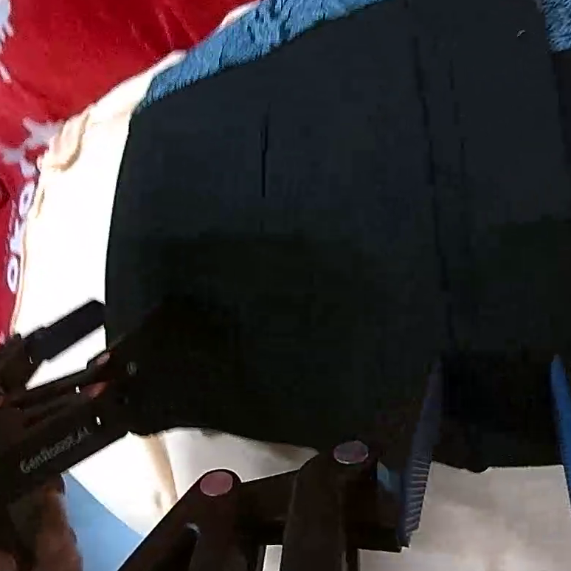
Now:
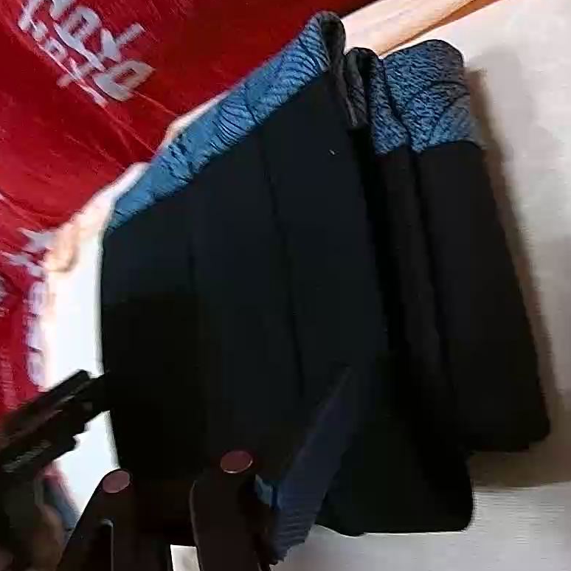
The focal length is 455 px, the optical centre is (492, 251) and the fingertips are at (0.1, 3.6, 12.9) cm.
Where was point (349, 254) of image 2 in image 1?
[532, 141]
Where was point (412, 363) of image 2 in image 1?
out of view
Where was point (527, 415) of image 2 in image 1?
out of view
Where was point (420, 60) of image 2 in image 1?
out of view
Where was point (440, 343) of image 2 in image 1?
out of view
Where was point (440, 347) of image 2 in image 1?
out of view
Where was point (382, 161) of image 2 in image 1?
[558, 57]
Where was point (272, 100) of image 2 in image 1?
out of view
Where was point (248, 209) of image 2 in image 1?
[382, 82]
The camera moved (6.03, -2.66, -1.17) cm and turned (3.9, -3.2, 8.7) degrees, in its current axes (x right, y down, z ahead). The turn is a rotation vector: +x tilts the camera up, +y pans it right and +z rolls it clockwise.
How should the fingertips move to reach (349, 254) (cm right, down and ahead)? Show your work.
In image 1: (532, 141)
Lens distortion: small
Without the rotation = (532, 141) rotated by (-3.9, 3.2, -8.7) degrees = (542, 166)
Shift in x = 542 - 349 = 193 px
Pixels from centre = 542 - 492 = 50 px
Depth = (focal length · move right - pixels from centre · move ahead) / shift = (455 · 6.03 - 50 · (-1.17)) / 193 = (2743.65 - (-58.5)) / 193 = 2802.15 / 193 = 14.5 cm
Right of the camera = (x - centre x) · depth / focal length = (349 - 492) · 14.5 / 455 = -4.6 cm
Down from the camera = (y - centre y) · depth / focal length = (254 - 251) · 14.5 / 455 = 0.1 cm
From the fingertips = (right, down, depth) - fingertips = (-4.6, 0.1, 14.5) - (0.1, 3.6, 12.9) = (-4.7, -3.5, 1.6) cm
Between the fingers? no
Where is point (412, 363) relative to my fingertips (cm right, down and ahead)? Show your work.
In image 1: out of view, so can't triangulate
Depth by eye ≈ 13.8 cm
Right of the camera = (x - centre x) · depth / focal length = (412 - 492) · 13.8 / 455 = -2.4 cm
Down from the camera = (y - centre y) · depth / focal length = (363 - 251) · 13.8 / 455 = 3.4 cm
From the fingertips = (right, down, depth) - fingertips = (-2.4, 3.4, 13.8) - (0.1, 3.6, 12.9) = (-2.5, -0.2, 0.9) cm
Between the fingers? maybe
